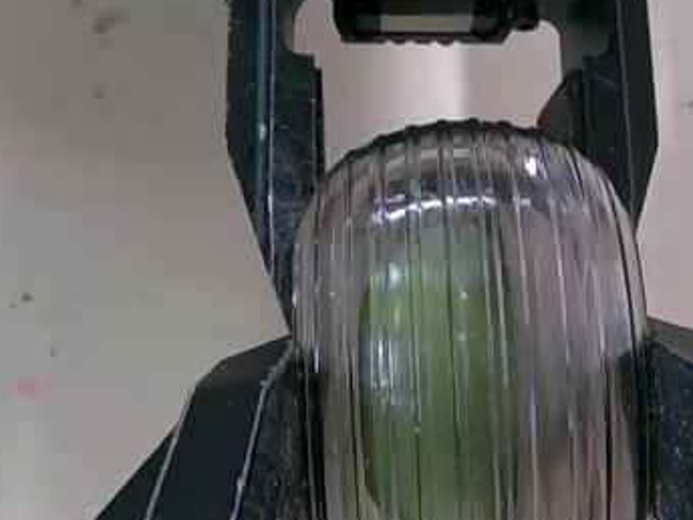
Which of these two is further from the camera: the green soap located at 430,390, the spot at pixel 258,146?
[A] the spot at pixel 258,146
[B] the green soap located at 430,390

[A] the spot at pixel 258,146

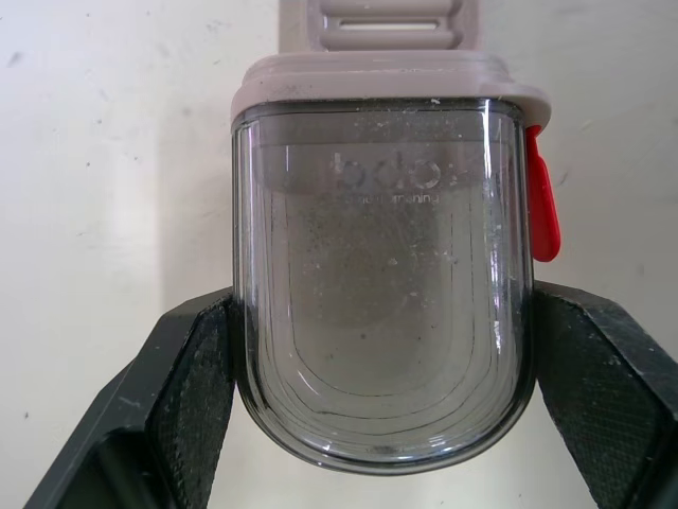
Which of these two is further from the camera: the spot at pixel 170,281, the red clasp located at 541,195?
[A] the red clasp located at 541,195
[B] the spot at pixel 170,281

[B] the spot at pixel 170,281

